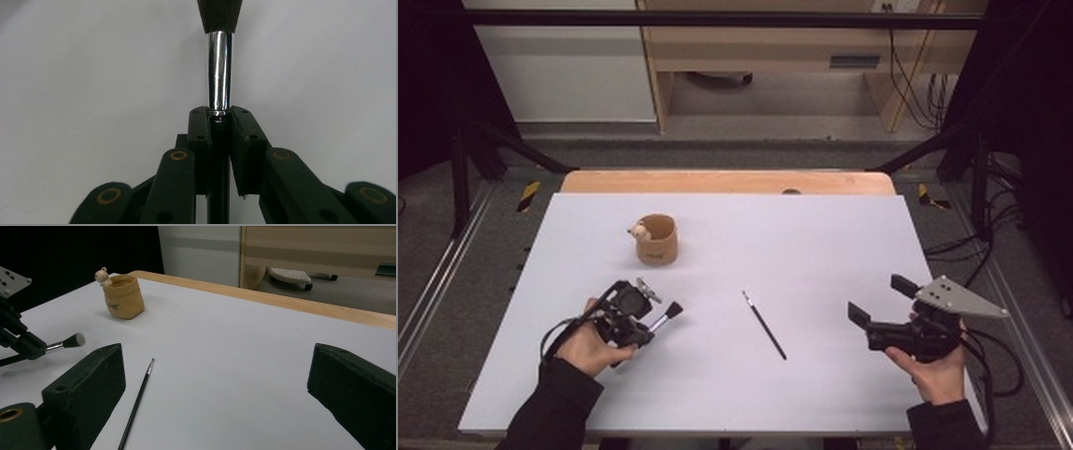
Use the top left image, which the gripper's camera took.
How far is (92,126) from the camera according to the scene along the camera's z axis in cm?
13.2

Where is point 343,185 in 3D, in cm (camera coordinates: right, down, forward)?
(9.2, 4.6, 12.6)

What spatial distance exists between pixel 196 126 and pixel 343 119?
0.335 ft

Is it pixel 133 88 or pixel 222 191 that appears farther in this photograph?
pixel 133 88

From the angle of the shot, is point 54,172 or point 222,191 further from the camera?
point 54,172

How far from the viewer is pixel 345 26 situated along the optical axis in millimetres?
128

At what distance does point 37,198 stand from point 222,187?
0.412 ft

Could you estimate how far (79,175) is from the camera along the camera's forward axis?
0.132m

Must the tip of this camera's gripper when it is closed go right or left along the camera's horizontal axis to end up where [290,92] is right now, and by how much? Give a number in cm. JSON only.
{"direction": "right", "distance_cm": 4.9}

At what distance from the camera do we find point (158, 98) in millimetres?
131

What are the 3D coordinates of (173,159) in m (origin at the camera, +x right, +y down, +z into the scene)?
(-0.009, 0.016, 0.069)

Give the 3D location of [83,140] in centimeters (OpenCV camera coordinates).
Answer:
(-7.5, 1.9, 13.2)

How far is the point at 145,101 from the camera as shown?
131 millimetres

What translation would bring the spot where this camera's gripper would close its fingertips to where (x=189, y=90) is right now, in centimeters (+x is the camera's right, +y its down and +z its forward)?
(-1.5, -2.1, 1.7)

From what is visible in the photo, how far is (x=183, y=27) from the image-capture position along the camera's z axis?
0.131 m

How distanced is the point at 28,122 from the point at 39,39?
56mm

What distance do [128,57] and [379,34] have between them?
16.1cm

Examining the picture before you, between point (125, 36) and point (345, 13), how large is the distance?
14.2 cm

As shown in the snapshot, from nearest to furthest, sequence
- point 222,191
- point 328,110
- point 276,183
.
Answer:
point 276,183 → point 222,191 → point 328,110

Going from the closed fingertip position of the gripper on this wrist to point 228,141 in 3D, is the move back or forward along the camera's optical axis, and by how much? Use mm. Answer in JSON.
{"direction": "back", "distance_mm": 23}

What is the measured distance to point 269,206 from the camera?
0.222ft

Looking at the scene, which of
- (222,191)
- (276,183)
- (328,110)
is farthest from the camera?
(328,110)

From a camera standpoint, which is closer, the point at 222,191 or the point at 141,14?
the point at 222,191

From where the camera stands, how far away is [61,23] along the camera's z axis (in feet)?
0.438

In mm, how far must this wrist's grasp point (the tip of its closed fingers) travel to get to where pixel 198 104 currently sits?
23

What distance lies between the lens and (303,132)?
0.418ft

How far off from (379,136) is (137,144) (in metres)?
0.153
